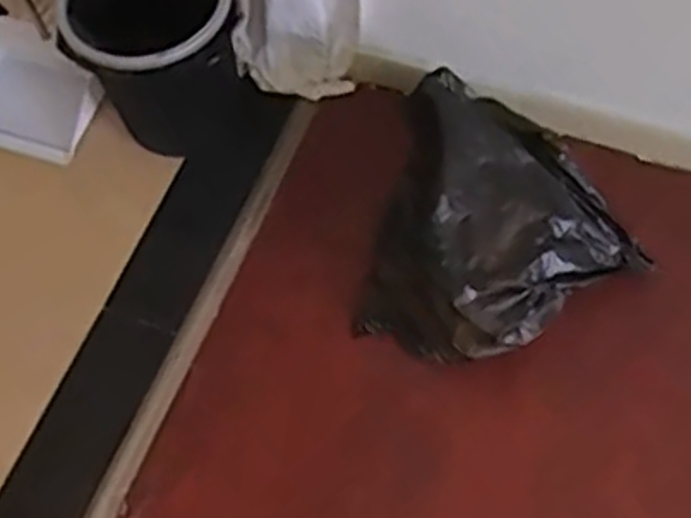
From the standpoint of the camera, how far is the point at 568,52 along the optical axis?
1.714m

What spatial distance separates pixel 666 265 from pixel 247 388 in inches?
30.67

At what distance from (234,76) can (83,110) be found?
29.9 centimetres

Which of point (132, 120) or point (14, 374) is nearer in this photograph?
point (132, 120)

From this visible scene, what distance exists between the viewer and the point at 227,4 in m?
1.584

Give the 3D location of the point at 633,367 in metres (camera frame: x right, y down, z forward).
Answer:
(0.467, 0.177, 1.551)

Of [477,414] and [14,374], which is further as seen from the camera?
[14,374]

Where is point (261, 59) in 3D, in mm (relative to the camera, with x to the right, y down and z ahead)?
(-161, -384, 1870)

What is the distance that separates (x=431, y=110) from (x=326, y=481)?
0.632 meters

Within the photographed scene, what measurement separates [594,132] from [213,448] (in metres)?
0.901

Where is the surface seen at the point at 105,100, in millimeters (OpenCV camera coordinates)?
(-465, -307, 1897)

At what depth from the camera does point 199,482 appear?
1.489 m

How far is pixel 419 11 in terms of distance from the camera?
168.7cm

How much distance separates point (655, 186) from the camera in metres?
1.797

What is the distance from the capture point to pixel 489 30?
169.7cm

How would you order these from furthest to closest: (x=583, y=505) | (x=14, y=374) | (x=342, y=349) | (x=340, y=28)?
(x=14, y=374)
(x=340, y=28)
(x=342, y=349)
(x=583, y=505)

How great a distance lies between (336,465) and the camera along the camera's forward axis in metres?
1.481

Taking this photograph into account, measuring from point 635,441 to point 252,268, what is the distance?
2.283 ft

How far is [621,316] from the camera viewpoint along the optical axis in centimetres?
161.3

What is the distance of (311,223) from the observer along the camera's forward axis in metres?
1.699

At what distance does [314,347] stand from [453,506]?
0.343 metres

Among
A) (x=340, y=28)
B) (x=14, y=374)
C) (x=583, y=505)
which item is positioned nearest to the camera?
(x=583, y=505)

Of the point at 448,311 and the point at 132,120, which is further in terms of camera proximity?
the point at 132,120
